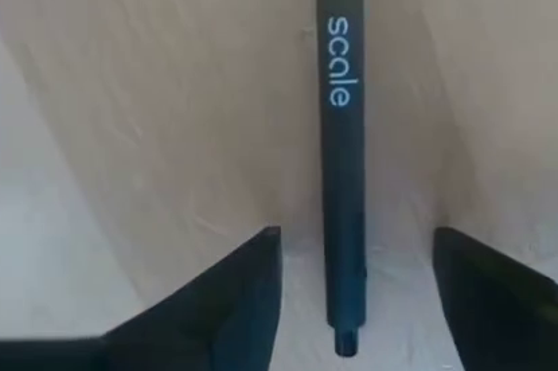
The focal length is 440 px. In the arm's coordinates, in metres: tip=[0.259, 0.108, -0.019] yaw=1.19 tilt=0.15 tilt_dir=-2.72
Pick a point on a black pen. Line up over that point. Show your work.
Black pen: at (342, 135)
Going straight down, the gripper lands at: (365, 247)
Offset right in the picture ≈ -0.005 m
Offset up in the picture ≈ 0.029 m
Picture right, in the arm's axes = (cos(yaw), sin(yaw)) = (cos(1.19), sin(1.19)) = (0.372, 0.928)
Picture up, in the arm's axes = (-sin(yaw), cos(yaw)) = (-0.928, 0.372)
Move = offset right · picture right + offset up · picture up = -0.005 · (0.372, 0.928) + 0.029 · (-0.928, 0.372) = (-0.029, 0.006) m
Goal = tip + move = (0.259, 0.108) + (-0.029, 0.006) = (0.230, 0.114) m
Distance to move = √((-0.029)² + 0.006²) = 0.030 m
Lined up before moving (within 0.02 m)? 0.030 ≥ 0.02, so no
